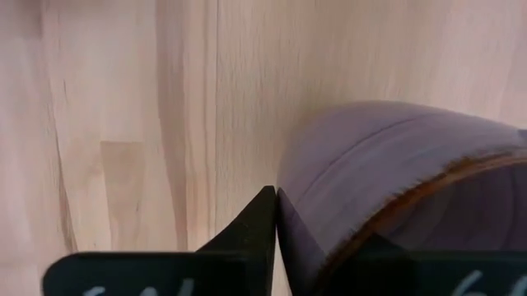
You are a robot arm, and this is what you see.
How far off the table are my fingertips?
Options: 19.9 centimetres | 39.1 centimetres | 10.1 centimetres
19.9 centimetres
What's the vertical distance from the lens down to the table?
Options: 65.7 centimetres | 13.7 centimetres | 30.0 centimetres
30.0 centimetres
